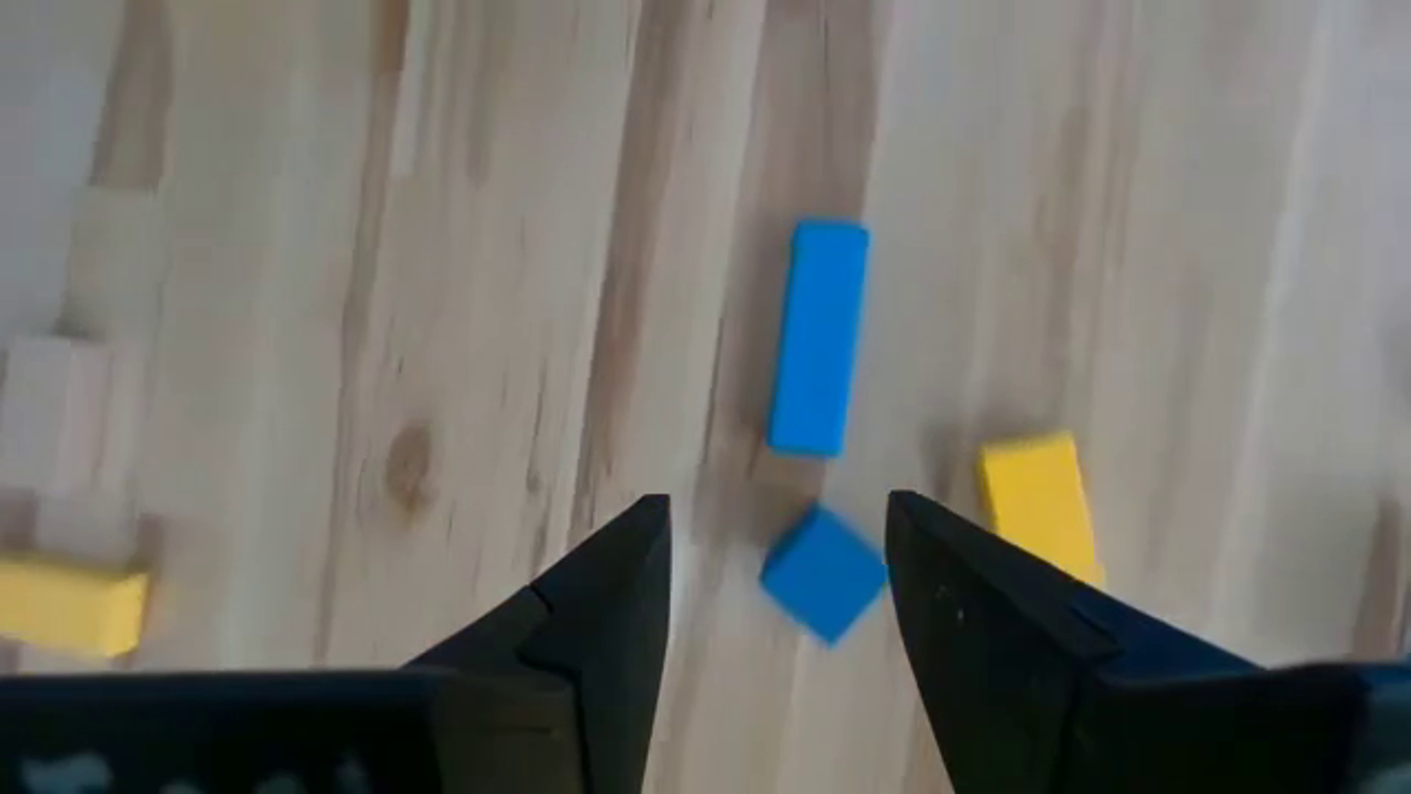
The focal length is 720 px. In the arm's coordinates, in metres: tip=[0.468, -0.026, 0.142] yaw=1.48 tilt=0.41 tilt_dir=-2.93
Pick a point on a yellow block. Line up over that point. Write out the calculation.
Yellow block: pixel (71, 607)
Spot straight below the gripper: (800, 463)
Gap right in the image ≈ -0.270 m
Gap up in the image ≈ -0.056 m
Image right, in the arm's axes = (cos(yaw), sin(yaw)) = (cos(1.48), sin(1.48)) = (0.091, 0.996)
Image up, in the arm's axes = (-sin(yaw), cos(yaw)) = (-0.996, 0.091)
Move = gap right · image right + gap up · image up = -0.270 · (0.091, 0.996) + (-0.056) · (-0.996, 0.091) = (0.031, -0.274) m
New position = tip + move = (0.468, -0.026) + (0.031, -0.274) = (0.499, -0.300) m
Length of the move = √(0.031² + (-0.274)²) = 0.276 m
Lined up to begin with (within 0.02 m)? 0.276 ≥ 0.02, so no
